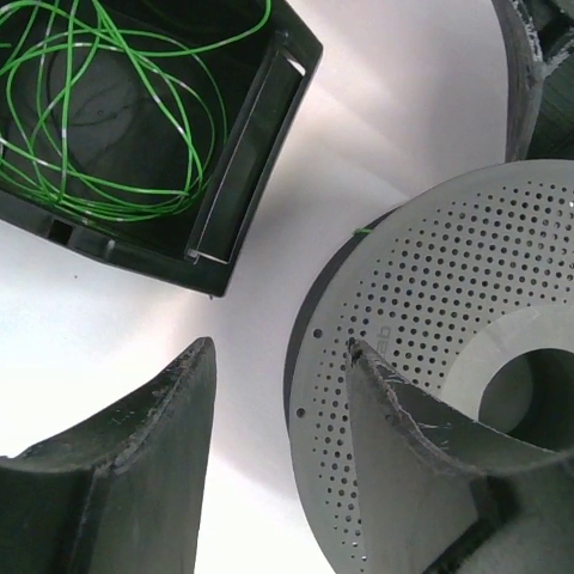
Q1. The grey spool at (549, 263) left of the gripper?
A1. Nope

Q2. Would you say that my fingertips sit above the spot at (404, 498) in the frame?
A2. Yep

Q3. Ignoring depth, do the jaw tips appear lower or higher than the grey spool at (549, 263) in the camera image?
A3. Lower

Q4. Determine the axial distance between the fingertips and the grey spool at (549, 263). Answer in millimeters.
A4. ~49mm

